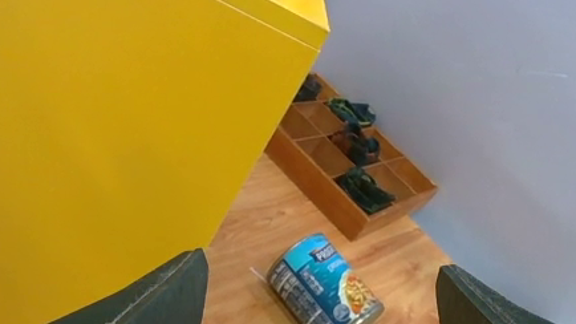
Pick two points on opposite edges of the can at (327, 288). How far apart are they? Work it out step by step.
True size ≈ 8.0 cm
Edges: (295, 316), (351, 269)
Size in the image = sqrt((351 - 295)^2 + (316 - 269)^2) = 73 px
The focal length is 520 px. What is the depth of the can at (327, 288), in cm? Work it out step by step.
Distance from the camera = focal length * true size / size in the image = 520 * 8.0 / 73 = 57.0 cm
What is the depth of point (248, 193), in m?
0.728
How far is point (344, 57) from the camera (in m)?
1.024
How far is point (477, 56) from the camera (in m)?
0.873
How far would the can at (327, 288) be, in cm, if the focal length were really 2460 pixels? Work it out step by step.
Distance from the camera = focal length * true size / size in the image = 2460 * 8.0 / 73 = 269.6 cm
